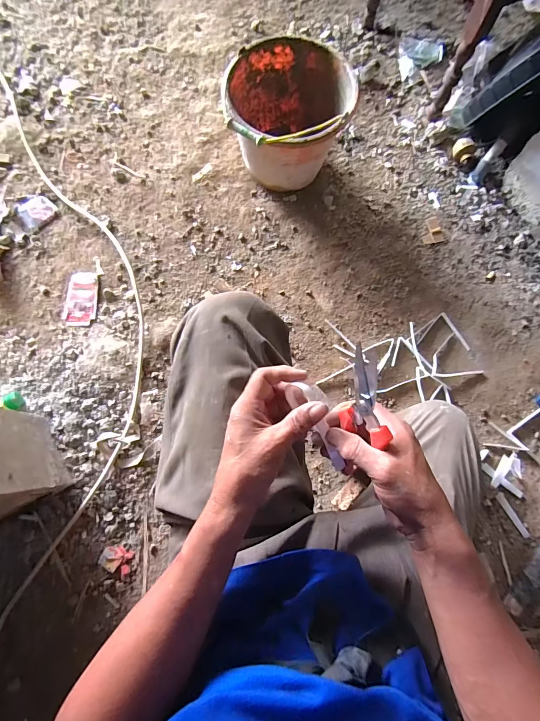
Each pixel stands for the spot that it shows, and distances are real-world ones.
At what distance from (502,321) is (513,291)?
0.08 meters

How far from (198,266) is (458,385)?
2.128ft

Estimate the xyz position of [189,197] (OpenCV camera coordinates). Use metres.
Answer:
(-0.197, -0.399, 0.898)

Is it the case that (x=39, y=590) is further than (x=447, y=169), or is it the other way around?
(x=447, y=169)

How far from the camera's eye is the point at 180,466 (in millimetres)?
440

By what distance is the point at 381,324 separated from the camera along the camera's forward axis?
845 mm

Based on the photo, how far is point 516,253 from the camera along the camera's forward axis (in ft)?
2.88

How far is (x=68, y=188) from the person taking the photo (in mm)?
901

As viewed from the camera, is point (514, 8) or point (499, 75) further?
point (514, 8)

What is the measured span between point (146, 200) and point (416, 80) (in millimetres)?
781

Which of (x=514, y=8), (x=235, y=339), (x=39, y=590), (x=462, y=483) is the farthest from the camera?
(x=514, y=8)

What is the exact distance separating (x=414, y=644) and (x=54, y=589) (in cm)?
64.6

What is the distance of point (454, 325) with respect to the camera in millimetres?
840

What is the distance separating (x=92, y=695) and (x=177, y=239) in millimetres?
810

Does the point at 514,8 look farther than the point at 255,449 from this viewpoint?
Yes

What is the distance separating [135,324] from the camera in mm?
807

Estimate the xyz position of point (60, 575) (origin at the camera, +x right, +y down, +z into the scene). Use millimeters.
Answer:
(-393, 403, 690)

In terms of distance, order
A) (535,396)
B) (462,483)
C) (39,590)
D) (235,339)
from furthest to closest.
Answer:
(535,396)
(39,590)
(462,483)
(235,339)

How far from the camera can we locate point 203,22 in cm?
101.3

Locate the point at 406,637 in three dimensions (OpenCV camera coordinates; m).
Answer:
(0.143, 0.290, 0.385)

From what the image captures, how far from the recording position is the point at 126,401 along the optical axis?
2.488 ft

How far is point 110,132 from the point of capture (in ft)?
3.09

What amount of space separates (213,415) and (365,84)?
1.03 meters
